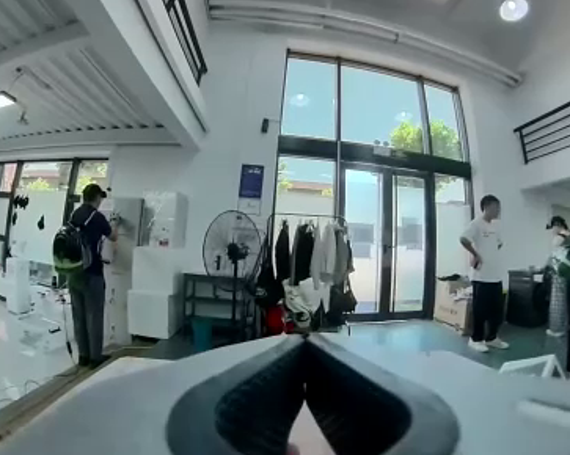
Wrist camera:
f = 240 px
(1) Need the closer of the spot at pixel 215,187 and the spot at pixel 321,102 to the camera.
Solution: Should be the spot at pixel 215,187.
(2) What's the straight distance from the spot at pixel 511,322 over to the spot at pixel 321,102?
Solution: About 4.60 meters.
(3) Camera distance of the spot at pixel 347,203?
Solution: Roughly 3.38 meters from the viewpoint.
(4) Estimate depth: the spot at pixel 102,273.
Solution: 2.03 meters from the camera.
